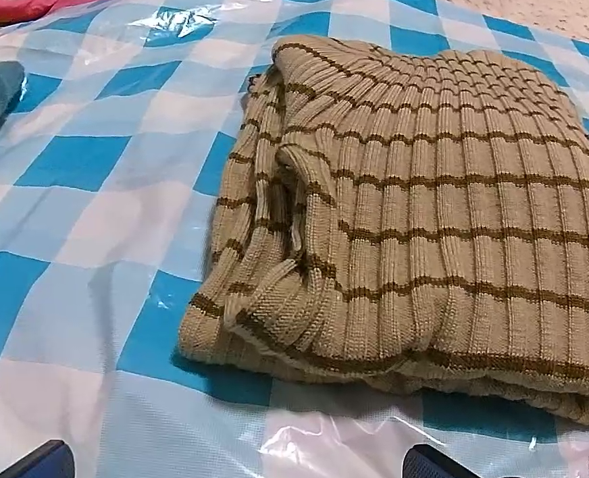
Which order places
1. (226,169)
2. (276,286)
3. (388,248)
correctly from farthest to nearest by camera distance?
(226,169)
(388,248)
(276,286)

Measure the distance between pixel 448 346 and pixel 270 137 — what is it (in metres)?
0.120

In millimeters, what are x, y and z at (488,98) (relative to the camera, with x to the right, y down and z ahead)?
(97, -74, 236)

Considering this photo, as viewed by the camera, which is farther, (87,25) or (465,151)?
(87,25)

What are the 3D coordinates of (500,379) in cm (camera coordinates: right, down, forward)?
(6.8, 4.3, 15.1)

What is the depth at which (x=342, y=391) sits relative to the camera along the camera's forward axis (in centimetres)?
16.9

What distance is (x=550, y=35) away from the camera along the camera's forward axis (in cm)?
49.4

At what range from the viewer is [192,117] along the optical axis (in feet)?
1.002

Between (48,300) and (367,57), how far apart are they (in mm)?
201

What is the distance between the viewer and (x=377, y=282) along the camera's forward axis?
169 mm

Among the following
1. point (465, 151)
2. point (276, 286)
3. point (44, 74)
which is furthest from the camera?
point (44, 74)

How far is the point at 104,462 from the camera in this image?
14.0 cm

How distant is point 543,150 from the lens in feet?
0.644

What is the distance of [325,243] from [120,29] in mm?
364

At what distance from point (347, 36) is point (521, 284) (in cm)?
31.8

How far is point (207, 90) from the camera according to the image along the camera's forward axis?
33.6 centimetres

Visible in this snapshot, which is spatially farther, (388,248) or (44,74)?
(44,74)

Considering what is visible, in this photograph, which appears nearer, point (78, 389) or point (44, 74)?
point (78, 389)

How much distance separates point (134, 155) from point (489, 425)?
226 mm

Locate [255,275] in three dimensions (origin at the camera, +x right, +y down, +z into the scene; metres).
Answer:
(-0.013, 0.012, 0.172)

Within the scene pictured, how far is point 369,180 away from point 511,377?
9.0 centimetres

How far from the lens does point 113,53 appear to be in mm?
403

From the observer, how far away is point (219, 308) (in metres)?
0.167
